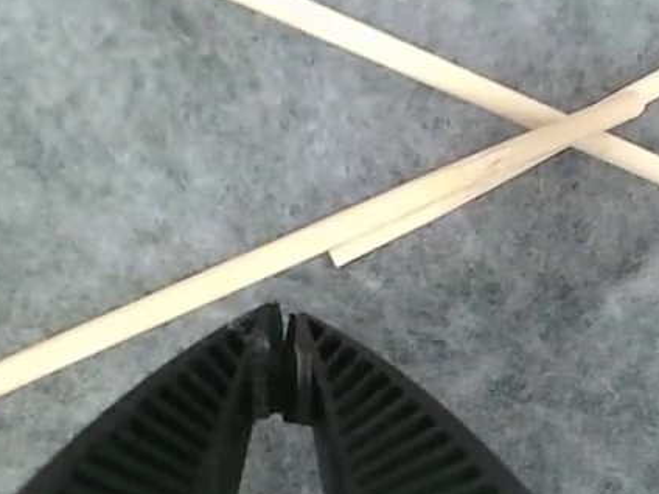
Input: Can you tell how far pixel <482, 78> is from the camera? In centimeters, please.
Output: 14.8
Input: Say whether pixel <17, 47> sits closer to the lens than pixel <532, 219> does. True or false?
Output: true
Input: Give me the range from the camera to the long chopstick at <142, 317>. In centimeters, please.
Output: 13.5
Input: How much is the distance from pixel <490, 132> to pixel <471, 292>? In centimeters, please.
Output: 3.5
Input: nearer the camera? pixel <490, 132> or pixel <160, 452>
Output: pixel <160, 452>
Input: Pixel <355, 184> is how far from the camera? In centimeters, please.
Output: 14.4
